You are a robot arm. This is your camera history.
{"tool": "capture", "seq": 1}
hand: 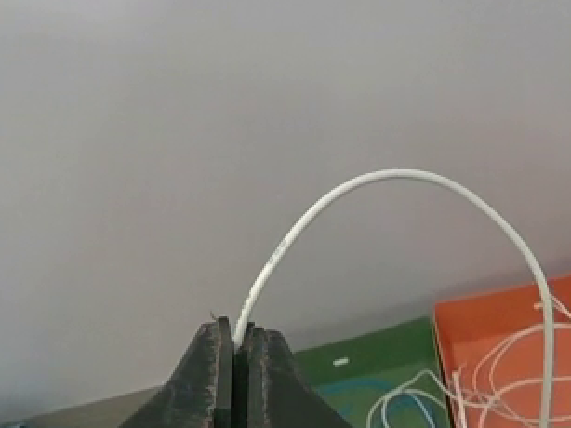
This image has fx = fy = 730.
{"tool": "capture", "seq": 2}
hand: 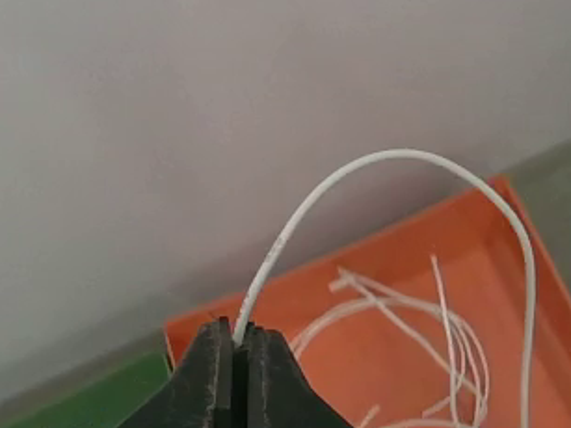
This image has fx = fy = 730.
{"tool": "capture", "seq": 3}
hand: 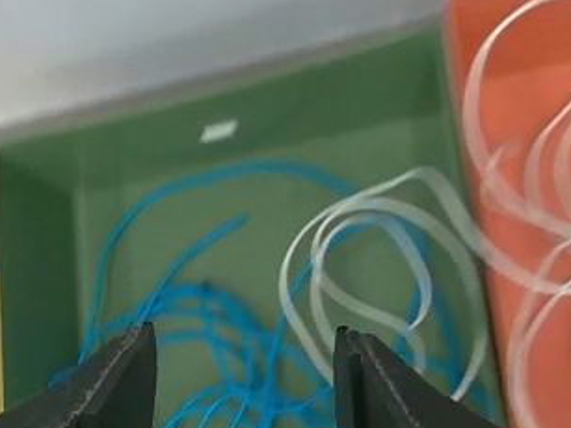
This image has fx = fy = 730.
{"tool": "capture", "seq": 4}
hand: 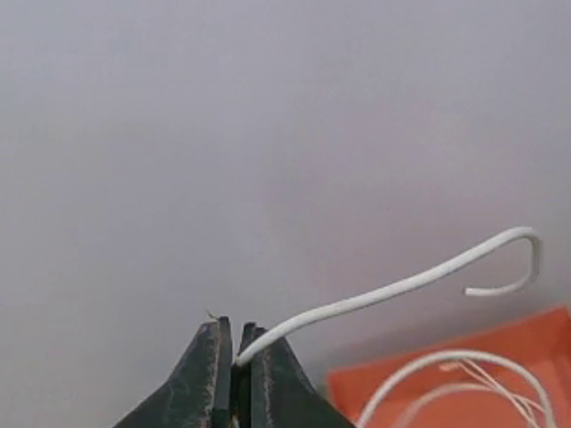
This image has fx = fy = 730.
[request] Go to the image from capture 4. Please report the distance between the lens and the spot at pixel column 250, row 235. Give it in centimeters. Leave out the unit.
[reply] 46.5
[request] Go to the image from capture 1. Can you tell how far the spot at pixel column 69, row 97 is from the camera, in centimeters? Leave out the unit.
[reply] 52.3
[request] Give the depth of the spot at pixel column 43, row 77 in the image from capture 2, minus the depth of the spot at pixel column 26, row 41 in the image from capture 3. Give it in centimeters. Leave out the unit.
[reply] -5.6
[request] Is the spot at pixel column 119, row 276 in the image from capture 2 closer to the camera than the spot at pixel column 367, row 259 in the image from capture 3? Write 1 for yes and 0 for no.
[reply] 0
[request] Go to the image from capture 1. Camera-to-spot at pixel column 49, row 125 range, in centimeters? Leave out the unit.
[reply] 53.9
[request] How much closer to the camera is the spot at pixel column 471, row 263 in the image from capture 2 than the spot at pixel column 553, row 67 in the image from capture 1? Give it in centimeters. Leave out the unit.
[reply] 11.7
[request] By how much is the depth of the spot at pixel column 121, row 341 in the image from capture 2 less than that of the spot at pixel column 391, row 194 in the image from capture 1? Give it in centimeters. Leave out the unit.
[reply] 16.2
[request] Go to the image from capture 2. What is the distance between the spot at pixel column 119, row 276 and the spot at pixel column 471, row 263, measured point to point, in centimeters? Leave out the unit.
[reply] 18.8
